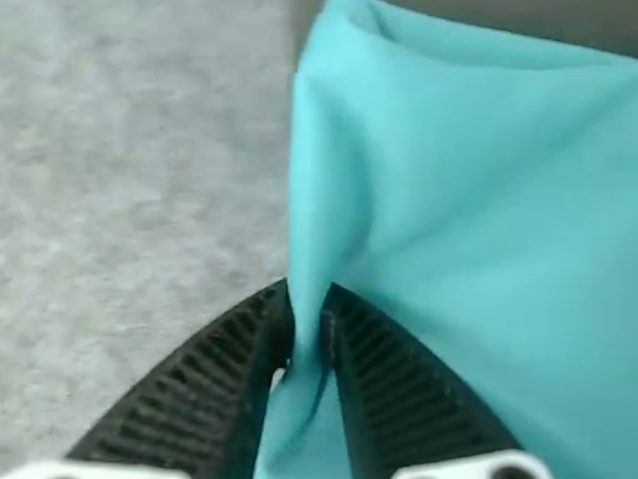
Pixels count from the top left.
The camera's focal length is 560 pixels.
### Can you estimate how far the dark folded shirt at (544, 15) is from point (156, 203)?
10.4 cm.

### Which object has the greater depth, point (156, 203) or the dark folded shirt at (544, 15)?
Point (156, 203).

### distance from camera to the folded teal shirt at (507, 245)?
13.1 cm.

